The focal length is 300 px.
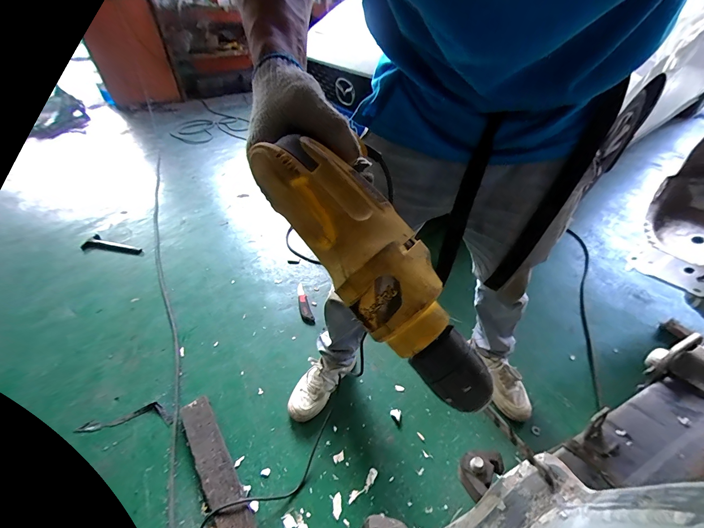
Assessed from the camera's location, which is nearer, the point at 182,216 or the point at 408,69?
the point at 408,69

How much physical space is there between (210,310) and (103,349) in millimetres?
383

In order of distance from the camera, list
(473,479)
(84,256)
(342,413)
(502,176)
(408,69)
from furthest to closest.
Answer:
(84,256) > (342,413) > (502,176) > (408,69) > (473,479)

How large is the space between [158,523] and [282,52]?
40.53 inches

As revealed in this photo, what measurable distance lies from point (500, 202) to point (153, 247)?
1.69 meters

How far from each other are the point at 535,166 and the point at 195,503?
105.6cm

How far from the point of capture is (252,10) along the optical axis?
283 mm

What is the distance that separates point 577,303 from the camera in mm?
1211

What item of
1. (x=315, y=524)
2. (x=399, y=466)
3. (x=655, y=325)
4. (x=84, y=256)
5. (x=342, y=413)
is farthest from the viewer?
(x=84, y=256)

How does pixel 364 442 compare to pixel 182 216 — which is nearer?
pixel 364 442

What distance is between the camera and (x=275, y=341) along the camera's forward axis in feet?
3.54

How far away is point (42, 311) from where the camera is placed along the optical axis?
134.2cm

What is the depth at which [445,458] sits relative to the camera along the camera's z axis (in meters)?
0.81

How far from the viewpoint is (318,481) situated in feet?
2.56

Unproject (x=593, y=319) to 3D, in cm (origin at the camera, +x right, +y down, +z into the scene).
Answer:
(93.0, 21.3, 115.2)

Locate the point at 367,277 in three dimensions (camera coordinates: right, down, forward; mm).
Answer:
(9, 8, 176)

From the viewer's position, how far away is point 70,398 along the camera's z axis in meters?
1.00

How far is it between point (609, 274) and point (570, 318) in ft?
1.23

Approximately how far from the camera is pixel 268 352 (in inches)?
41.32

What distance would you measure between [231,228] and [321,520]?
132.8 cm

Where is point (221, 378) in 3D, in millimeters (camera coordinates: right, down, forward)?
(-431, 379, 989)

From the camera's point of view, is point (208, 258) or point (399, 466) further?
point (208, 258)

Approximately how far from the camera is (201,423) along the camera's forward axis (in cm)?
86.3
